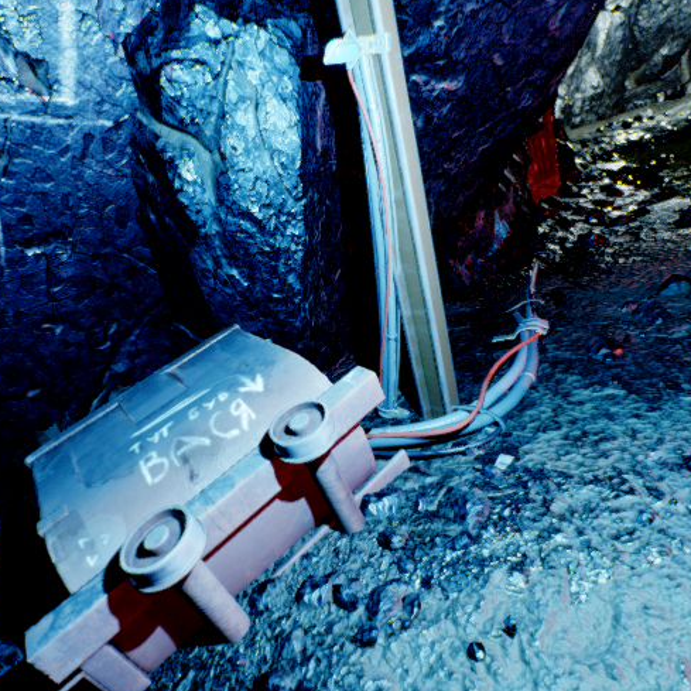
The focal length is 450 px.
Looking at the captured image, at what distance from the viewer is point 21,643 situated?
1979mm

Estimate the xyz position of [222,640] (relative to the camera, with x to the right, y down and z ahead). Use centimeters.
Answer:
(-50, 120, 184)

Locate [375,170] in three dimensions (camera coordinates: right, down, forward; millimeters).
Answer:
(139, -836, 2149)

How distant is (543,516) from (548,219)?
4.75m

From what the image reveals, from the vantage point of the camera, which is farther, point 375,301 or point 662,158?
point 662,158

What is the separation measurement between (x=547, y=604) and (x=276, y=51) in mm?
2618

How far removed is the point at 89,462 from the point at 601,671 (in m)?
2.15

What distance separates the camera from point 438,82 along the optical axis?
8.78 feet

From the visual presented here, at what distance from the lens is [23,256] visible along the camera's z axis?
2.30m

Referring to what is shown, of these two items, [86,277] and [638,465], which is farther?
[86,277]

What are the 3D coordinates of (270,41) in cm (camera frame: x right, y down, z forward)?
(-36, -147, 217)

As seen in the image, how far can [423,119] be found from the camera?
2.87 m

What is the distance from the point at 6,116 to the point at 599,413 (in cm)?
308

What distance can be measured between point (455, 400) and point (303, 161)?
159 cm

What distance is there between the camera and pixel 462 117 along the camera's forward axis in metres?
3.01

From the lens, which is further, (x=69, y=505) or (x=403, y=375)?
(x=403, y=375)

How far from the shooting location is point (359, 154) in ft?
9.86

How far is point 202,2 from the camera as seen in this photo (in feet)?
6.67

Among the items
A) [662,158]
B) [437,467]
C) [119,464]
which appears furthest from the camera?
[662,158]

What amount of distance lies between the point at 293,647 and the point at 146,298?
2.20 metres

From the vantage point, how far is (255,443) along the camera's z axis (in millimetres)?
2009

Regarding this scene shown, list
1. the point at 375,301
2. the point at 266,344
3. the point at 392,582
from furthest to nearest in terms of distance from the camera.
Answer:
the point at 375,301 → the point at 266,344 → the point at 392,582

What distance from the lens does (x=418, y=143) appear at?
3032mm
